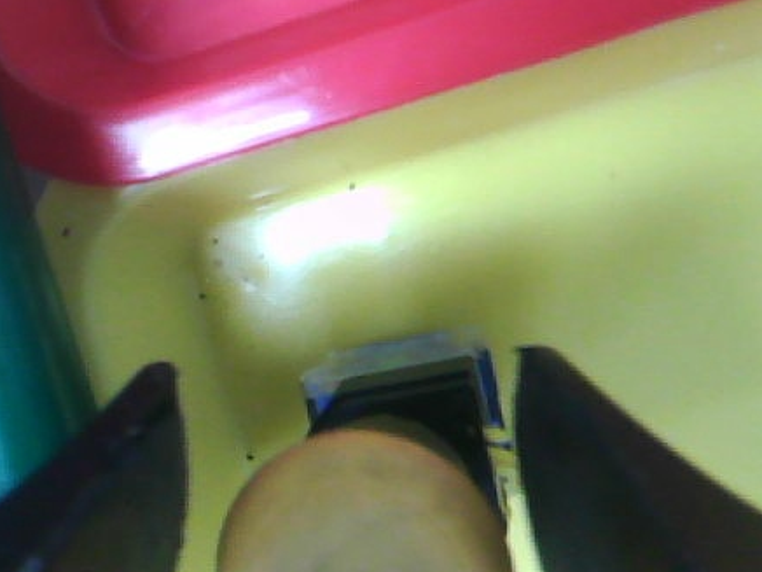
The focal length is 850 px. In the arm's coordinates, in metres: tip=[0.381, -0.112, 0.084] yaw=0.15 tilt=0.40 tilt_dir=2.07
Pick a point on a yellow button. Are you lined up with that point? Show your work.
Yellow button: at (374, 539)
Going straight down, the gripper lands at: (356, 422)
Error right in the image ≈ 0.002 m
Error up in the image ≈ -0.012 m
Image right, in the arm's axes = (cos(yaw), sin(yaw)) = (cos(0.15), sin(0.15)) = (0.989, 0.149)
Image up, in the arm's axes = (-sin(yaw), cos(yaw)) = (-0.149, 0.989)
Move = error right × image right + error up × image up = 0.002 × (0.989, 0.149) + (-0.012) × (-0.149, 0.989) = (0.004, -0.012) m
Target = tip + move = (0.381, -0.112) + (0.004, -0.012) = (0.385, -0.124) m
Distance to move = √(0.004² + (-0.012)²) = 0.013 m
Lined up (within 0.02 m)? 0.013 < 0.02, so yes
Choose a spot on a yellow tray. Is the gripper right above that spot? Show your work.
Yellow tray: at (694, 244)
Going straight down, the gripper lands at: (356, 422)
Error right in the image ≈ 0.062 m
Error up in the image ≈ 0.019 m
Image right, in the arm's axes = (cos(yaw), sin(yaw)) = (cos(0.15), sin(0.15)) = (0.989, 0.149)
Image up, in the arm's axes = (-sin(yaw), cos(yaw)) = (-0.149, 0.989)
Move = error right × image right + error up × image up = 0.062 × (0.989, 0.149) + 0.019 × (-0.149, 0.989) = (0.058, 0.028) m
Target = tip + move = (0.381, -0.112) + (0.058, 0.028) = (0.439, -0.084) m
Distance to move = √(0.058² + 0.028²) = 0.064 m
Lined up (within 0.02 m)? 0.064 ≥ 0.02, so no
